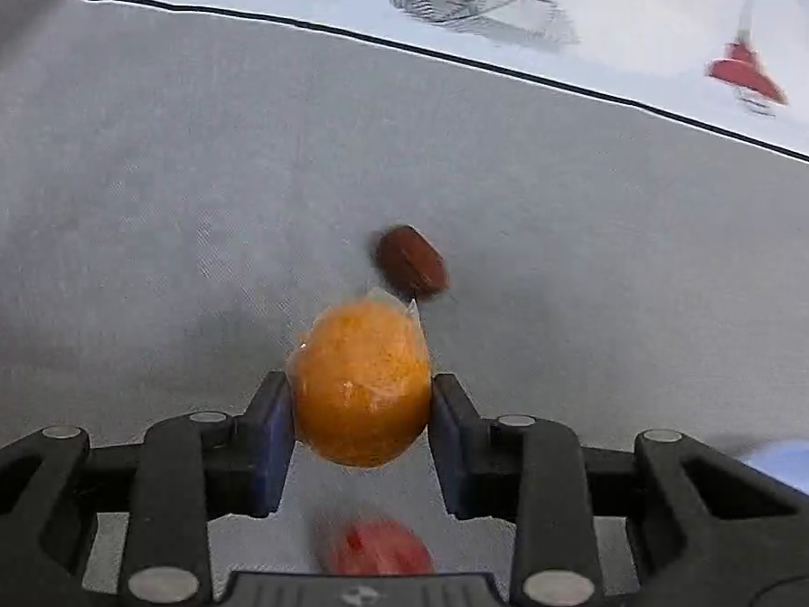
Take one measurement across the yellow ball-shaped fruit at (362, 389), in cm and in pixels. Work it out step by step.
Actual size ≈ 3.7 cm
Edges: (352, 302), (371, 465)
Size in pixels = √((371 - 352)² + (465 - 302)²) = 164 px
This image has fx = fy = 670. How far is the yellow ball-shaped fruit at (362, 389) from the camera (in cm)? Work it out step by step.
Distance = focal length × actual size / size in pixels = 670 × 3.7 / 164 = 15.1 cm
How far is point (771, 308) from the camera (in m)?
0.321
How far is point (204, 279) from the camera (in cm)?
25.4
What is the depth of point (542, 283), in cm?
29.4
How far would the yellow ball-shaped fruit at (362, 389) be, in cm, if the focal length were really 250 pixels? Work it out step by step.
Distance = focal length × actual size / size in pixels = 250 × 3.7 / 164 = 5.6 cm
